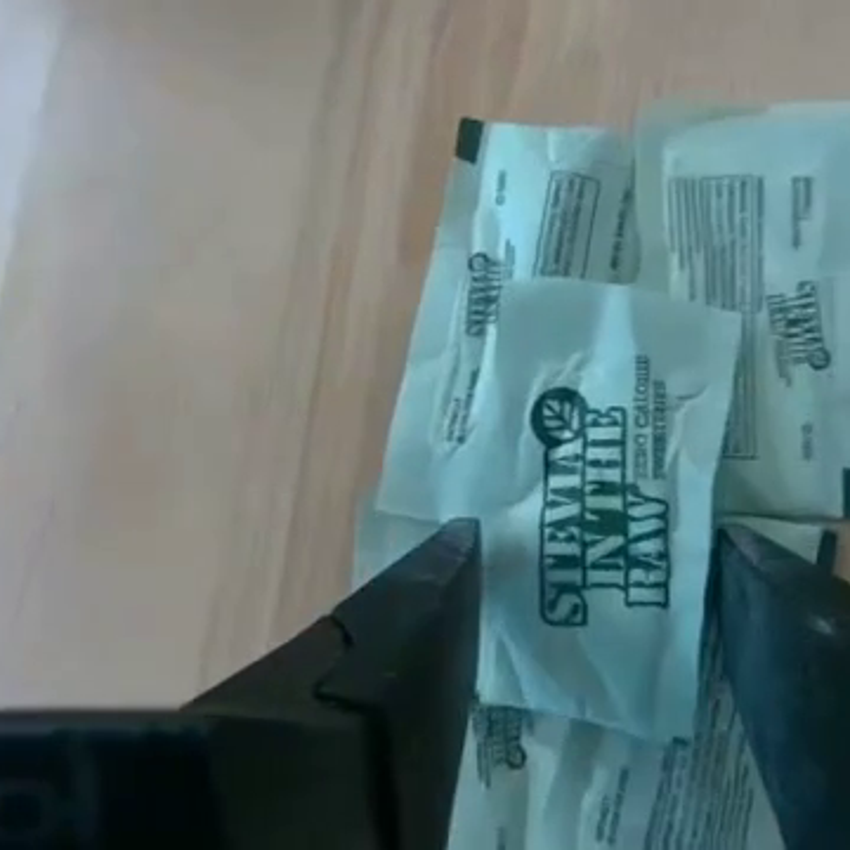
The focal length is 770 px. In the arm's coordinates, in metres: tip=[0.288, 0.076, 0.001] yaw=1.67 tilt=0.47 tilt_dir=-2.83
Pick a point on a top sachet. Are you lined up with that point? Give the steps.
Top sachet: at (582, 591)
Spot straight below the gripper: (609, 565)
Offset right in the image ~ -0.003 m
Offset up in the image ~ -0.004 m
Image right, in the arm's axes = (cos(yaw), sin(yaw)) = (cos(1.67), sin(1.67)) = (-0.099, 0.995)
Image up, in the arm's axes = (-sin(yaw), cos(yaw)) = (-0.995, -0.099)
Move = offset right * image right + offset up * image up = -0.003 * (-0.099, 0.995) + (-0.004) * (-0.995, -0.099) = (0.004, -0.003) m
Target = tip + move = (0.288, 0.076) + (0.004, -0.003) = (0.292, 0.073) m
Distance to move = sqrt(0.004**2 + (-0.003)**2) = 0.005 m
Lined up (within 0.02 m)? 0.005 < 0.02, so yes
